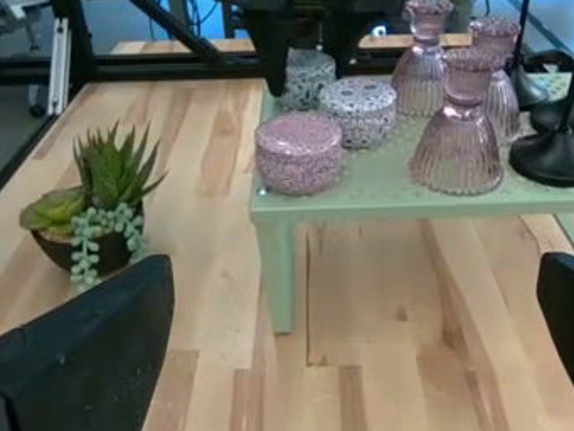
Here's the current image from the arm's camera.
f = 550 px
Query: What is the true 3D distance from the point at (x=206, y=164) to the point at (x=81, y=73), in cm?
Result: 34.5cm
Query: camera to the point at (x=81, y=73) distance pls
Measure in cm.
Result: 88.7cm
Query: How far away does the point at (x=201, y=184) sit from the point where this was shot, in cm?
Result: 65.6cm
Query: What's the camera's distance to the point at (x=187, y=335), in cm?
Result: 47.6cm
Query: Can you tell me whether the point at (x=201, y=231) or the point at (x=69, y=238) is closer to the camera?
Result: the point at (x=69, y=238)
